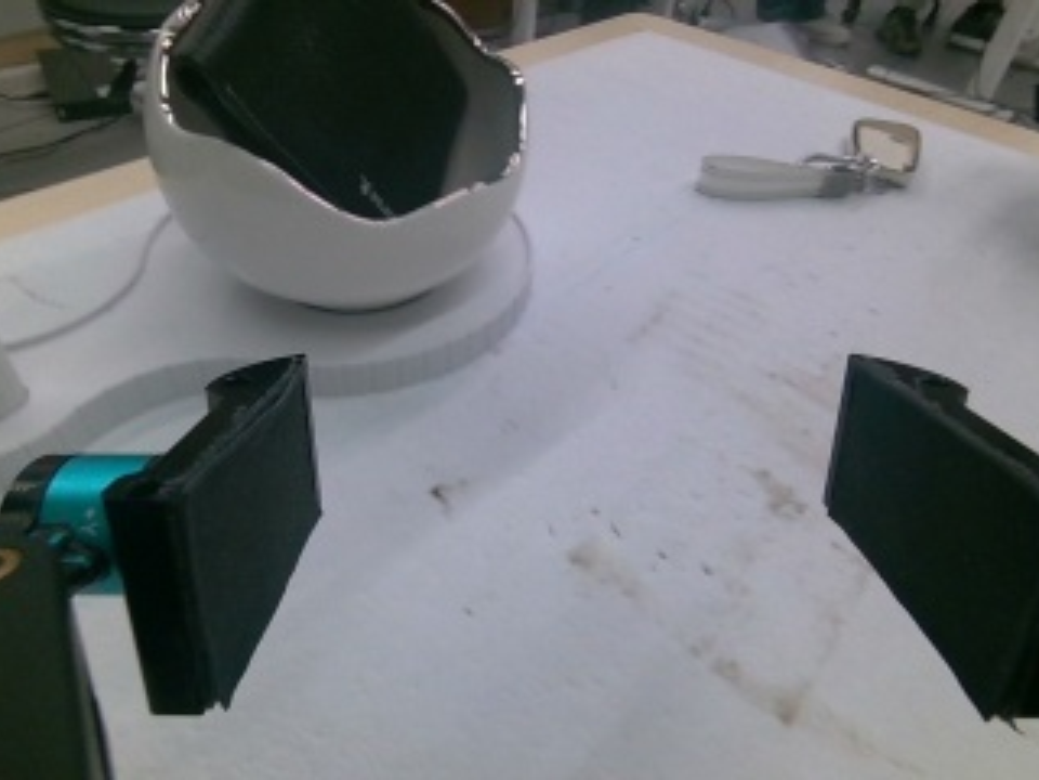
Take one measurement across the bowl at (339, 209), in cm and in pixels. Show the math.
Actual span ≈ 12.3 cm
Opposite edges: (150, 154), (521, 154)
Span in the image = 521 − 150 = 371 px
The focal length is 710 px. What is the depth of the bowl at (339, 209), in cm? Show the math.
Depth = focal length × actual span / span in the image = 710 × 12.3 / 371 = 23.5 cm
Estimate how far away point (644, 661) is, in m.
0.192
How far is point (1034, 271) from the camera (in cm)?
36.5
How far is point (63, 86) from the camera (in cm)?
184.8
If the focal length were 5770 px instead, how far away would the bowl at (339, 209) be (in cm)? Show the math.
Depth = focal length × actual span / span in the image = 5770 × 12.3 / 371 = 191.3 cm
